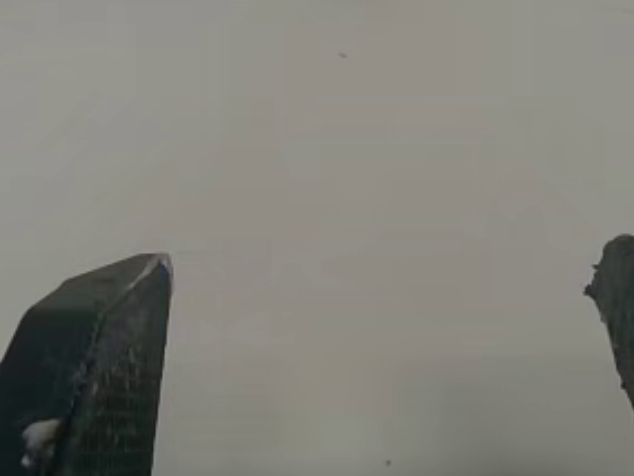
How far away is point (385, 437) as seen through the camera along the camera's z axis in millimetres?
125

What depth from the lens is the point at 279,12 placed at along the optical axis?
194mm

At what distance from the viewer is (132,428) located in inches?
3.27

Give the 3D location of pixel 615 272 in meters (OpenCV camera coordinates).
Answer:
(0.034, 0.004, 0.100)

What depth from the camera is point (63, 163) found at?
6.40 inches

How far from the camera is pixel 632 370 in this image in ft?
0.313

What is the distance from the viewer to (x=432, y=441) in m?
0.124

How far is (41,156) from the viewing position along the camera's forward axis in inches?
6.42

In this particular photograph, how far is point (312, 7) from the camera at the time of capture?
195 millimetres

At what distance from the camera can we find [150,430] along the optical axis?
0.092 meters
